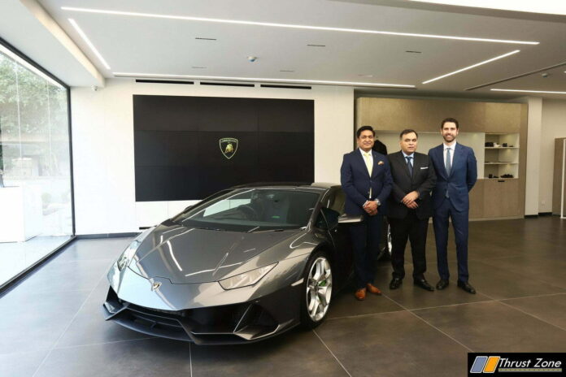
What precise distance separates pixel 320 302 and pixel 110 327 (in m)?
1.60

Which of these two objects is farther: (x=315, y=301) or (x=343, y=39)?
(x=343, y=39)

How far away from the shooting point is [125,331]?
2756mm

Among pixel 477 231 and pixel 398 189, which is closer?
pixel 398 189

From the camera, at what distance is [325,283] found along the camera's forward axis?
2.93 m

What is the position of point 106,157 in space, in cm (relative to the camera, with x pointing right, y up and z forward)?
(-317, 56, 682)

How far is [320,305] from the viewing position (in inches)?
111

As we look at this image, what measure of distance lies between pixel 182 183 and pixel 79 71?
8.24 feet

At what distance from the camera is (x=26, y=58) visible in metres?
4.68

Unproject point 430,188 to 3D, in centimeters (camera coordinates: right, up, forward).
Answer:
(139, 0, 358)

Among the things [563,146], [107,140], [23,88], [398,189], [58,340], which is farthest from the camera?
[563,146]

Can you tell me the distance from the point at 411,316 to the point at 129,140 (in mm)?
5748

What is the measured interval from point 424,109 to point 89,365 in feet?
26.0

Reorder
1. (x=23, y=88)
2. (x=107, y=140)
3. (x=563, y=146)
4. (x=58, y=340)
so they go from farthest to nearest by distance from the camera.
(x=563, y=146) → (x=107, y=140) → (x=23, y=88) → (x=58, y=340)

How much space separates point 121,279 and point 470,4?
4.07 m

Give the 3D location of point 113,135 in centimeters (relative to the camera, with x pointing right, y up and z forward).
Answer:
(-306, 96, 683)

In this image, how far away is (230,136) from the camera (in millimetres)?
7305

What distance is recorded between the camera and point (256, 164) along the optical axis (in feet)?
24.4

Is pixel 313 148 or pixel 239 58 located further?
pixel 313 148

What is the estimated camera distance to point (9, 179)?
4.01m

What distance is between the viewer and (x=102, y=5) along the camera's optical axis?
371 centimetres

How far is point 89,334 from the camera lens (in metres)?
2.75

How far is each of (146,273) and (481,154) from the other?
862 centimetres
